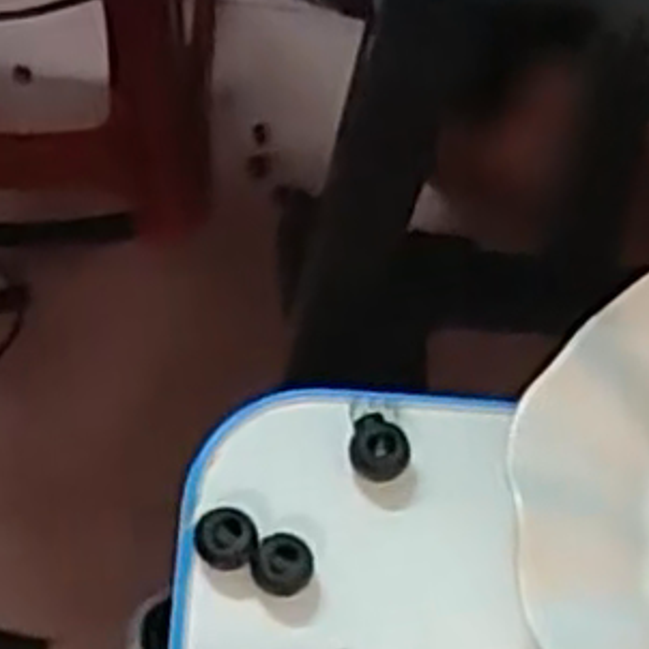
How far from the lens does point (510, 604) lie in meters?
0.394

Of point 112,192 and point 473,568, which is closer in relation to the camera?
point 473,568

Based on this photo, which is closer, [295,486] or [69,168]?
[295,486]

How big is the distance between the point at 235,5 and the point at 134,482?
17.35 inches

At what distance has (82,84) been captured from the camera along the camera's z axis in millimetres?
1239

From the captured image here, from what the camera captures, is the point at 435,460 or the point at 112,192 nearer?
the point at 435,460

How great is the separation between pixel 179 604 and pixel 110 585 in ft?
2.164

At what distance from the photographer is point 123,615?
1027mm

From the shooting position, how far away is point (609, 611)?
1.285ft

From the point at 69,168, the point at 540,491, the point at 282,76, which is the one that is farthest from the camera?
the point at 282,76

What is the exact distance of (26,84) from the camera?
123.9cm

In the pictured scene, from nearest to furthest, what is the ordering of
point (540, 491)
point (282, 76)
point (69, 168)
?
point (540, 491) < point (69, 168) < point (282, 76)

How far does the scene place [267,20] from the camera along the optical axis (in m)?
1.233

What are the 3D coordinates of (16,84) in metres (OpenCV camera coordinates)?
(-0.272, -0.211, 1.244)

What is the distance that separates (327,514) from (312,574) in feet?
0.065

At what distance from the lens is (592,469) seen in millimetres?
408

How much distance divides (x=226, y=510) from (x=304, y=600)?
1.34 inches

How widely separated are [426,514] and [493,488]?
0.83 inches

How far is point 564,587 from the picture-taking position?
39.0 centimetres

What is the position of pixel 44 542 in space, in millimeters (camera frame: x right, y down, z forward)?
(-210, 163, 1041)

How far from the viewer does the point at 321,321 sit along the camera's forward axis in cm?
60.3

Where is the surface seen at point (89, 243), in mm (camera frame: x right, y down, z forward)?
(-191, -65, 1143)

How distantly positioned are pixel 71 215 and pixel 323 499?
0.749 m
